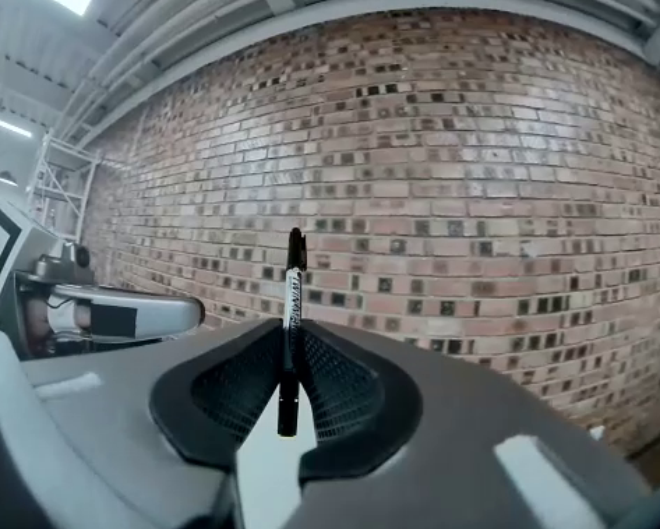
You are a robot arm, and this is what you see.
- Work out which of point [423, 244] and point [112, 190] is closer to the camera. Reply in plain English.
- Point [423, 244] and point [112, 190] differ in depth, and the closer of them is point [423, 244].
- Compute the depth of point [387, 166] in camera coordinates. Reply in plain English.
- In this image, the depth of point [387, 166] is roughly 66.0 cm.
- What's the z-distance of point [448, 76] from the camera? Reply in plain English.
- As far as I can tell, point [448, 76] is 58.6 cm from the camera.
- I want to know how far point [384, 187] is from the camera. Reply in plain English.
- The distance between the lens and point [384, 187] is 66.5 cm.
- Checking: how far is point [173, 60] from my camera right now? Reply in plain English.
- The photo places point [173, 60] at a depth of 108.2 cm.
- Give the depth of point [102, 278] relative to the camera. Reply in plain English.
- Measured from the camera, point [102, 278] is 111.8 cm away.
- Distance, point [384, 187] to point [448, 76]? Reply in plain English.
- The actual distance between point [384, 187] and point [448, 76] is close to 56.1 cm.
